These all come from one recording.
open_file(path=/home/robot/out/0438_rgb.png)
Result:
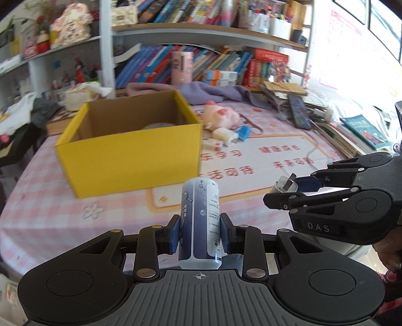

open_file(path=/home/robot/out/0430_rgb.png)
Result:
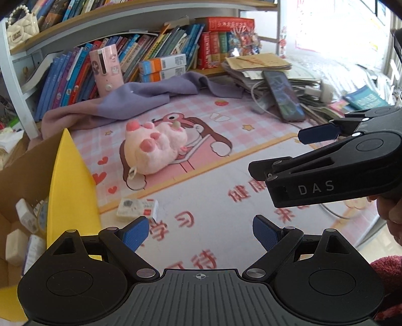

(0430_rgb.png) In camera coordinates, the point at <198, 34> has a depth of 20 inches.
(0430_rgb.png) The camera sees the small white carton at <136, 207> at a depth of 9 inches.
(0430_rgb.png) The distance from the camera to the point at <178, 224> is 9 inches.
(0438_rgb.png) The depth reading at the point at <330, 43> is 36 inches.
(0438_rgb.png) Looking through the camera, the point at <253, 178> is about 15 inches away.
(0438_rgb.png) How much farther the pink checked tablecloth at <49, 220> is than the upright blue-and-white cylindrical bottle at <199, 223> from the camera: 5 inches.
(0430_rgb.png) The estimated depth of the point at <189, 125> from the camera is 16 inches.
